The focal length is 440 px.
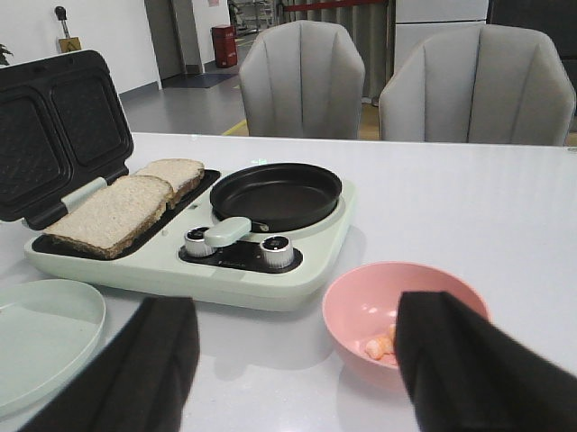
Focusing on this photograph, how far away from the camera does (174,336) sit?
3.34 inches

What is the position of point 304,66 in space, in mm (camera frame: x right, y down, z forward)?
(73, -559, 1781)

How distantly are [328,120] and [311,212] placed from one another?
1378 millimetres

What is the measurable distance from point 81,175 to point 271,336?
14.04 inches

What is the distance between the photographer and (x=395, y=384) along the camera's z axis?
32.3 centimetres

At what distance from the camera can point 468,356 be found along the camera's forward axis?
0.081m

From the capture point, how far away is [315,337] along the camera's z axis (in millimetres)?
421

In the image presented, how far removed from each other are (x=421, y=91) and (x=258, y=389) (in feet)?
3.538

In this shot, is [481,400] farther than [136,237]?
No

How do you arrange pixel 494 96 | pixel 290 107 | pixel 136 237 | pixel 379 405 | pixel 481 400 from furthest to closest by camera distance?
pixel 290 107
pixel 494 96
pixel 136 237
pixel 379 405
pixel 481 400

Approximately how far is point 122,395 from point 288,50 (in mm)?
1817

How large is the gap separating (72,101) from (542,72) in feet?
3.489

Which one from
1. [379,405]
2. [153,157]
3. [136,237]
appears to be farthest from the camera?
[153,157]

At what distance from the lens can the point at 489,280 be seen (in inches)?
19.01

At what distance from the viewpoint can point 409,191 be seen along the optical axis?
689mm

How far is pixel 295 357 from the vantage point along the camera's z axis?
15.83 inches

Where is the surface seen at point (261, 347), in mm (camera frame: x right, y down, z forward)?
(-23, 133, 415)

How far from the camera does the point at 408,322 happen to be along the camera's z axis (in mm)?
96

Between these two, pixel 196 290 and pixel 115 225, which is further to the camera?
pixel 115 225

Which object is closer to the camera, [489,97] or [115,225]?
[115,225]

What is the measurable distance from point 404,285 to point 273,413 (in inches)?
6.44

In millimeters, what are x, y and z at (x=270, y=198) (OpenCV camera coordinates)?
(-21, -9, 570)

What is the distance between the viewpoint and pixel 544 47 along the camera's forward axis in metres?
1.123
